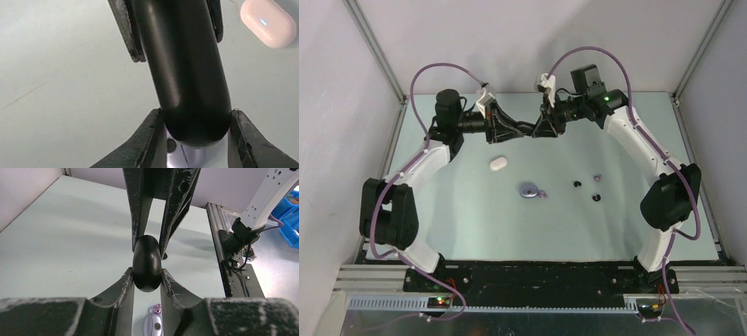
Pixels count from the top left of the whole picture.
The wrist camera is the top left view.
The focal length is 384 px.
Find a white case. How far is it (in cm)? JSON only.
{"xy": [268, 21], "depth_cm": 39.8}
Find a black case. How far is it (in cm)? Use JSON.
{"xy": [181, 50], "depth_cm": 11.8}
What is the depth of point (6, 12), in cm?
48.6
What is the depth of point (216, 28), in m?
0.140
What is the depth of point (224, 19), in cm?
43.3
